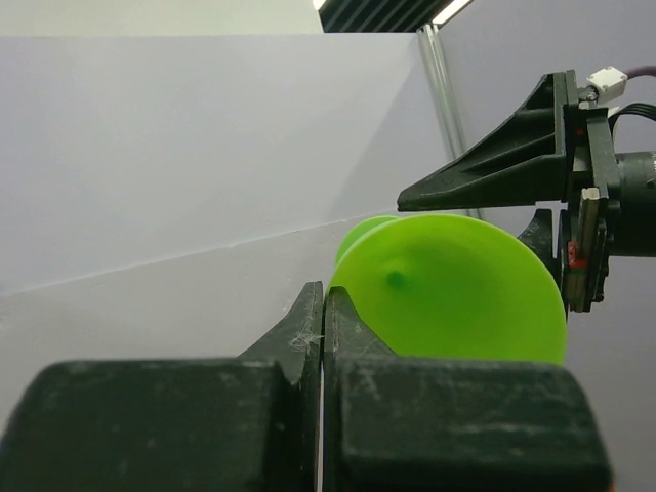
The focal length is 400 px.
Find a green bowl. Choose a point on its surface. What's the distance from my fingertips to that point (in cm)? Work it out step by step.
Where the fingertips would meet: pixel (322, 293), depth ≈ 14.9 cm
Green bowl: pixel (443, 284), depth ≈ 16.0 cm
Ahead = object depth − fingertip depth = 16.0 − 14.9 = 1.1 cm
Right of the fingertips ≈ 4.8 cm
Down from the fingertips ≈ -0.2 cm
Straight-line distance = √(ahead² + right² + down²) = √(1.1² + 4.8² + (-0.2)²) = 4.9 cm
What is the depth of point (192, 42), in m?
0.645
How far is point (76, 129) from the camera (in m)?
0.565
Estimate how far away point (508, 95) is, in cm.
74.3
